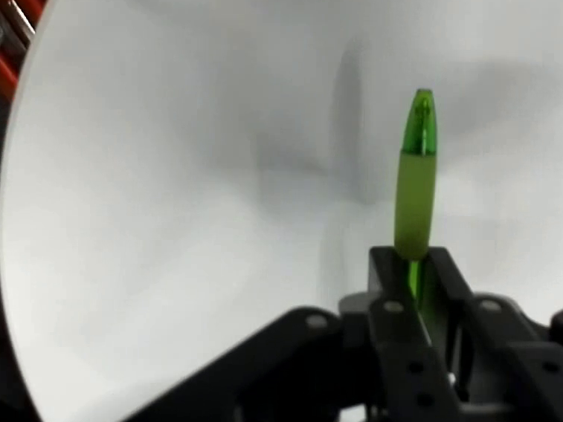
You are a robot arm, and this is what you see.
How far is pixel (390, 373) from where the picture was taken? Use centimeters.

9.4 centimetres

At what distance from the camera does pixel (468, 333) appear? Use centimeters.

12.0 centimetres

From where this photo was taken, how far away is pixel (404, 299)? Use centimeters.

13.0 centimetres

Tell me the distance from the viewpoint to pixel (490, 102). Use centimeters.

19.9 centimetres

